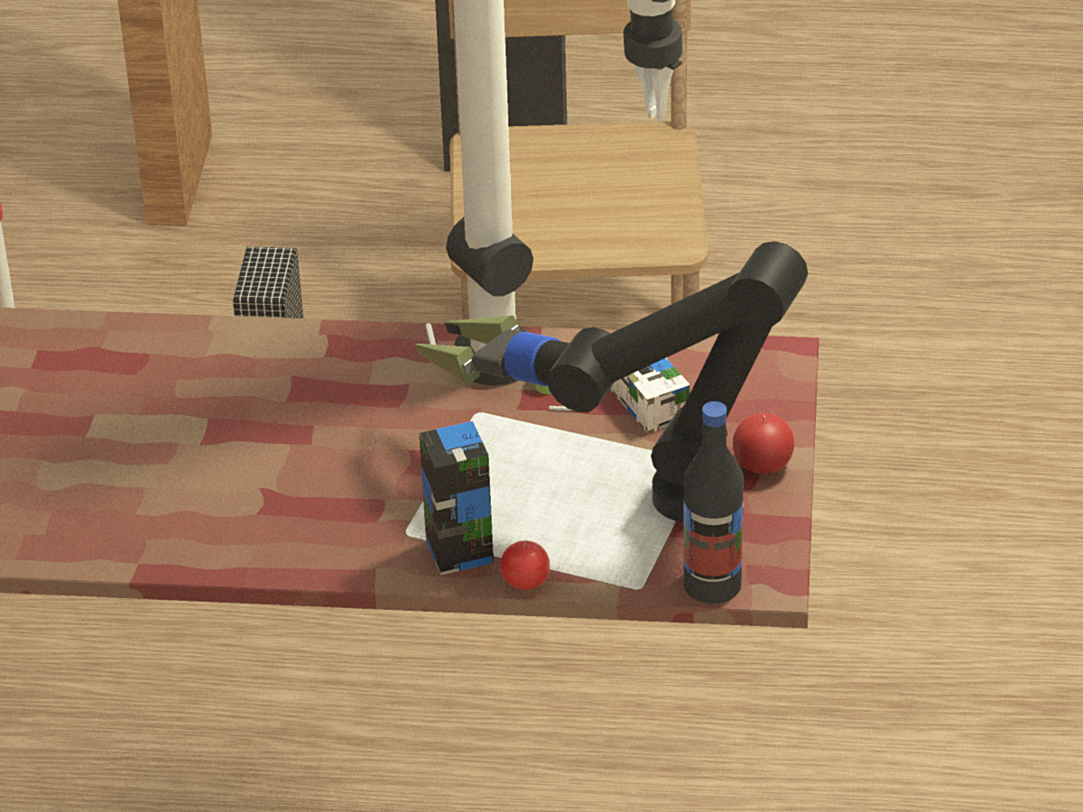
The box near (457, 497) — depth? (in centimeters) Number only. Answer: 426
Which sits further from the lens, the point at (689, 594) or the point at (125, 303)? Answer: point at (125, 303)
Depth reading at the point at (741, 569)? (in centimeters) Number only. Answer: 429
